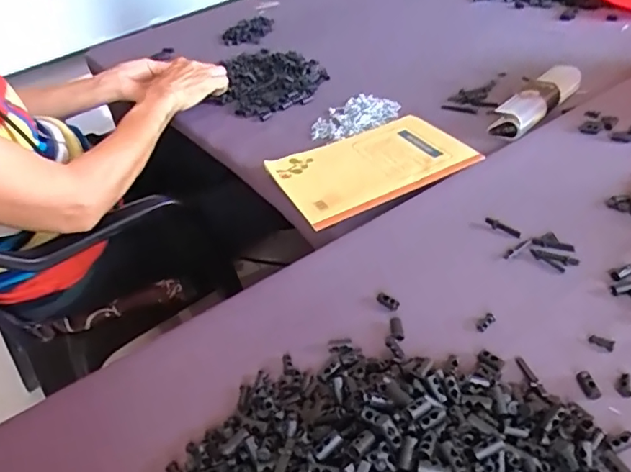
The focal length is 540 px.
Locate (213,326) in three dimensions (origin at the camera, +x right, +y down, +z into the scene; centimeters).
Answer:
(-8.2, 7.3, 43.3)

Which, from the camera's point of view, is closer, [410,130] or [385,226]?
[385,226]

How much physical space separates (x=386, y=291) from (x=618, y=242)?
20.8 centimetres

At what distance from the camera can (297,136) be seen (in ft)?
2.62

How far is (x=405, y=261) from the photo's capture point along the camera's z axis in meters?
0.47

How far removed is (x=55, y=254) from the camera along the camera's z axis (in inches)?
25.18

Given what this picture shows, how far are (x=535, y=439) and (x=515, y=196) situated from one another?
0.882 ft

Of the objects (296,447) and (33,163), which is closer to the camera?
(296,447)

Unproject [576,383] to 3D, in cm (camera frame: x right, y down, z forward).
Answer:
(17.8, 10.1, 36.7)

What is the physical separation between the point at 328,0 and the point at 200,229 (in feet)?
2.17

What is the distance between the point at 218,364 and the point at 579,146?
1.513 ft

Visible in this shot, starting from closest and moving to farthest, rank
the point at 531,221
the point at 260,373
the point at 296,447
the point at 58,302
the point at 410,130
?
1. the point at 296,447
2. the point at 260,373
3. the point at 531,221
4. the point at 410,130
5. the point at 58,302

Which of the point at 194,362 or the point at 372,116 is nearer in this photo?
the point at 194,362

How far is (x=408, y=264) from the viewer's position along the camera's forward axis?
46.9cm

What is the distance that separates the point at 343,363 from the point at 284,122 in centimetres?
48.5

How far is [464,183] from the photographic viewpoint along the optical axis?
1.834 feet

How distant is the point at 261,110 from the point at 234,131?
0.195ft

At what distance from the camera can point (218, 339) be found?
0.42 m

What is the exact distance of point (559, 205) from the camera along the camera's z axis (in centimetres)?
51.4

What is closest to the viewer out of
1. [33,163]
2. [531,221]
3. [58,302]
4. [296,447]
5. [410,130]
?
[296,447]

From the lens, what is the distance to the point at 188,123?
772mm

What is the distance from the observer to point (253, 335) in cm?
42.1

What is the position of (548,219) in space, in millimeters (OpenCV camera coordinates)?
(216, -15, 497)
